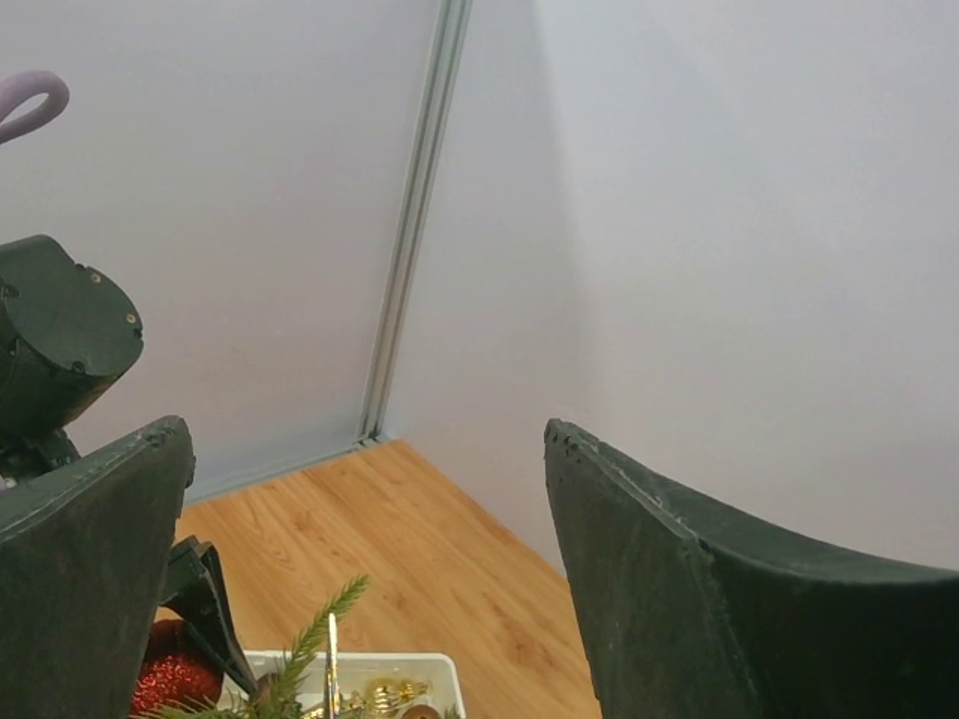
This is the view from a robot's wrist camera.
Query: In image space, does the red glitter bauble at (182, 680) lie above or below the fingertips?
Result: below
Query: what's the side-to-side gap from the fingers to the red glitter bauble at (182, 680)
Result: left by 93 mm
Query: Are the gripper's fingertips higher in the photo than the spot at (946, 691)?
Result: yes
